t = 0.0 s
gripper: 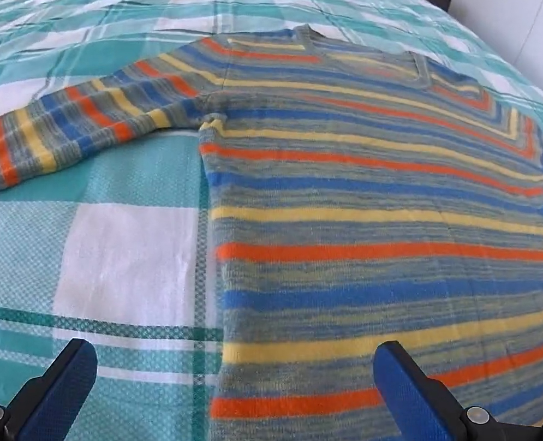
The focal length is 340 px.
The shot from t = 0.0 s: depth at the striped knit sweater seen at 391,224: 8.1in.
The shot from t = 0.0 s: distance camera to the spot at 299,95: 11.2in.
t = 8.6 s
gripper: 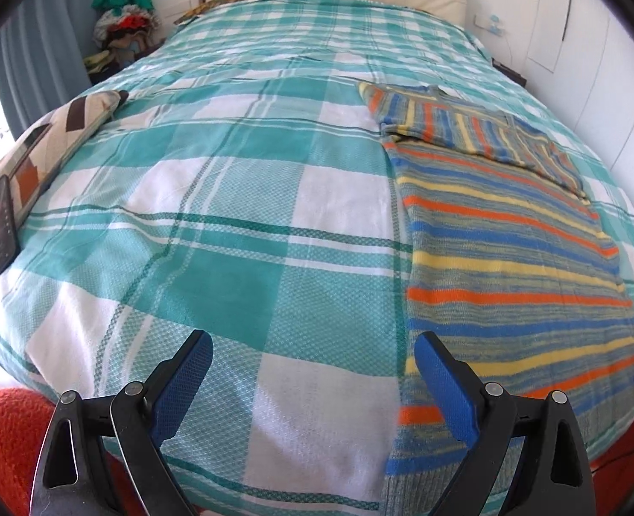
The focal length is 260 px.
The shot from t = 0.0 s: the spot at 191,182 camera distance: 8.2in.
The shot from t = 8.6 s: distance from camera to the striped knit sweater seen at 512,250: 7.0in.
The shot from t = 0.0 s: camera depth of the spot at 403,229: 8.1in.
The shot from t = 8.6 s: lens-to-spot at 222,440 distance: 3.7in.
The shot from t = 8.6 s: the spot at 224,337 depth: 5.0in.
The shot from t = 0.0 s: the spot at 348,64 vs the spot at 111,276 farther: The spot at 348,64.
